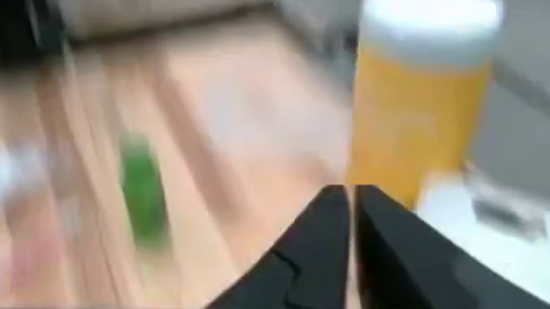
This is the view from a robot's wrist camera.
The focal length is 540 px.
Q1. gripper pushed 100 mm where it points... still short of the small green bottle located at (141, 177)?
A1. yes

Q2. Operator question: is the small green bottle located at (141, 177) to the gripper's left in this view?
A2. yes

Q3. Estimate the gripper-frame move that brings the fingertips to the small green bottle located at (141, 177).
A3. left by 143 mm, down by 145 mm, forward by 296 mm

